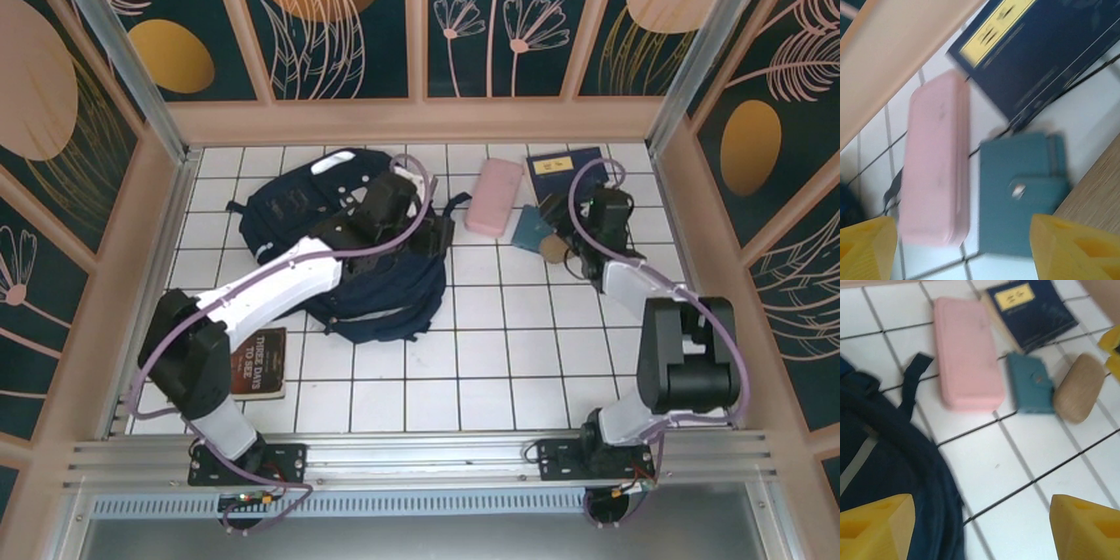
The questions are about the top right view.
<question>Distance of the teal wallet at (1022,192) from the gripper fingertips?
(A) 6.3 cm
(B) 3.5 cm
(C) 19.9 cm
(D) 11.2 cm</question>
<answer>(D) 11.2 cm</answer>
